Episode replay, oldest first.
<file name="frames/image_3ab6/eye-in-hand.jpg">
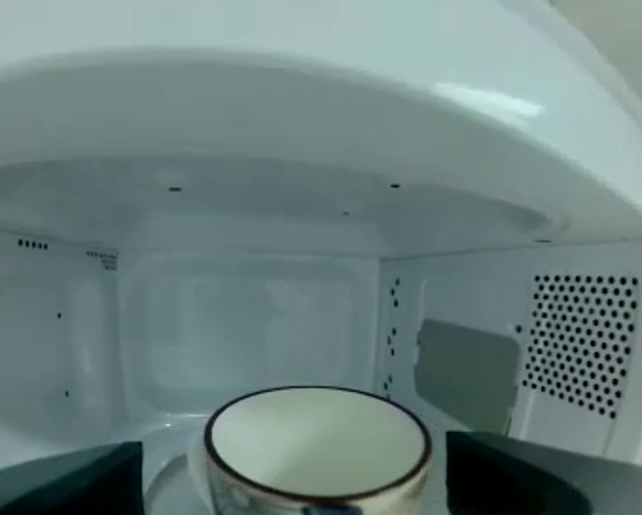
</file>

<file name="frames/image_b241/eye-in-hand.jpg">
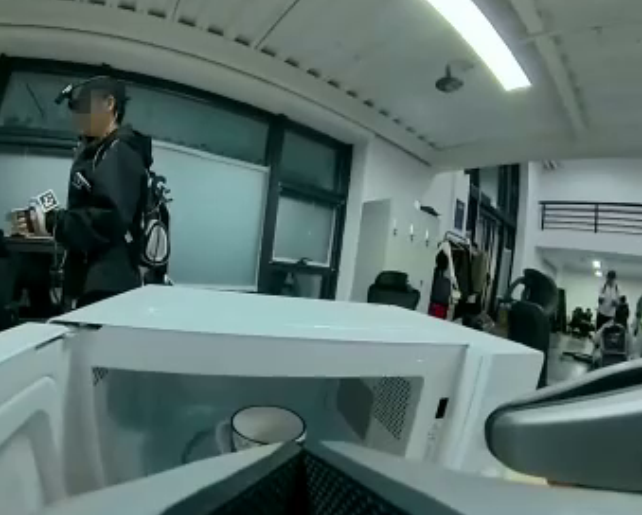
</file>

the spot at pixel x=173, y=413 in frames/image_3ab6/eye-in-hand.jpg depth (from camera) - 24.1 centimeters
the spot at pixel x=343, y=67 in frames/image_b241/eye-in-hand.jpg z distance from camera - 243.9 centimeters
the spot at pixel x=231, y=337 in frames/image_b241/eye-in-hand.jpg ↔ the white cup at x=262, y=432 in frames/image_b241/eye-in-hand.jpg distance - 13.6 centimeters
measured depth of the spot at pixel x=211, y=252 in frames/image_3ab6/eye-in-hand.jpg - 26.7 centimeters
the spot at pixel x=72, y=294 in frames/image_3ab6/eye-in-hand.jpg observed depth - 17.2 centimeters
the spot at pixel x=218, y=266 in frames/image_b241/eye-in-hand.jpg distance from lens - 250.9 centimeters
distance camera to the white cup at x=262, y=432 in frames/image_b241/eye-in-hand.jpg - 24.9 centimeters
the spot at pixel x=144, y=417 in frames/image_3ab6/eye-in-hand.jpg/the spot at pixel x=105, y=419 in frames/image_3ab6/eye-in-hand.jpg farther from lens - the spot at pixel x=144, y=417 in frames/image_3ab6/eye-in-hand.jpg
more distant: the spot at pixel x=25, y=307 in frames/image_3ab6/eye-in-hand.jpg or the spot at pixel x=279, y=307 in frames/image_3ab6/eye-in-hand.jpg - the spot at pixel x=279, y=307 in frames/image_3ab6/eye-in-hand.jpg
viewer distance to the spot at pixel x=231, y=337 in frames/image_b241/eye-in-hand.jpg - 18.6 centimeters
